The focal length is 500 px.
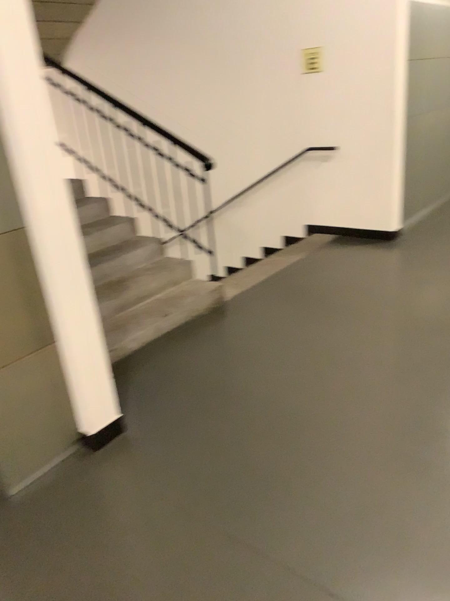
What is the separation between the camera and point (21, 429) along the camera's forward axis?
6.82 feet

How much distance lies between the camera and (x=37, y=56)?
177 centimetres

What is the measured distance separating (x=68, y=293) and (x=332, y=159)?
11.8 ft

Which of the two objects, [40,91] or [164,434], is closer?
[40,91]

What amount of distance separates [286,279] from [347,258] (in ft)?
2.35

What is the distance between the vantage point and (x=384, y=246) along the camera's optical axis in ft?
15.5

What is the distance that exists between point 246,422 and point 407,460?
746mm

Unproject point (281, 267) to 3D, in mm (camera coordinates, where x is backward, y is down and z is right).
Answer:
(-4426, -233, 510)

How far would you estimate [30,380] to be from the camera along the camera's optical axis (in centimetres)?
207

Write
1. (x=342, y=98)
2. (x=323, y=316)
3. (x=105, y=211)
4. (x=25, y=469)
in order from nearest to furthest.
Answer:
(x=25, y=469), (x=323, y=316), (x=105, y=211), (x=342, y=98)

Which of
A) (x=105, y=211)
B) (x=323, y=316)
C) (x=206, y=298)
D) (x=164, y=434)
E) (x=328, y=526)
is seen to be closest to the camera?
(x=328, y=526)

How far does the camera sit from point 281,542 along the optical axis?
1.75 metres

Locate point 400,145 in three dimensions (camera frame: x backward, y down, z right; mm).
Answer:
(-4590, -1367, 1632)

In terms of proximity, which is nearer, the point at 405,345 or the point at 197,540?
the point at 197,540

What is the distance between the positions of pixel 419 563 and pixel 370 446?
58 cm

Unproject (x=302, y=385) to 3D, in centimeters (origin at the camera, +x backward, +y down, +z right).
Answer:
(-268, 49, 42)

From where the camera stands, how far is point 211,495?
1999 millimetres

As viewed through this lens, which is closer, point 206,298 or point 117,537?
point 117,537

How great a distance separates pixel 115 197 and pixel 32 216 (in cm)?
242

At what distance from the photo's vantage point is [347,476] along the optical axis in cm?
202

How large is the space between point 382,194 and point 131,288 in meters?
2.68

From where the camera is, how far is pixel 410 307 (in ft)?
11.3

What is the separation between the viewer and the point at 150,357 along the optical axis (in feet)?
10.3
